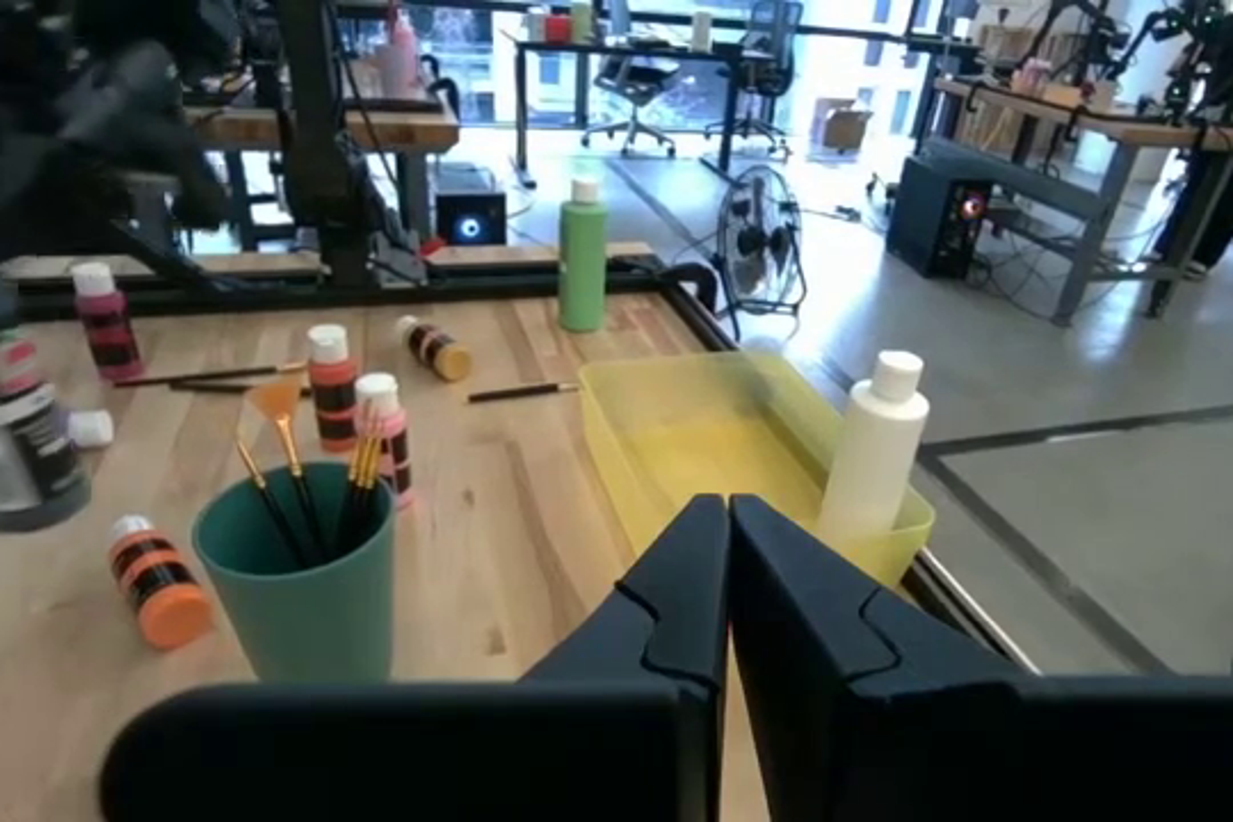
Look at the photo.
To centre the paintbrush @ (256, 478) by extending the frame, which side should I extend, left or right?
left

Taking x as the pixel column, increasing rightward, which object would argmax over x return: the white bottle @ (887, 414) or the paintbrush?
the white bottle

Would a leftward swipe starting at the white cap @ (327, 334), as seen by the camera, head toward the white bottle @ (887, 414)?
no

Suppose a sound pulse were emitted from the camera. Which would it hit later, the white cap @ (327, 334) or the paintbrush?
the white cap

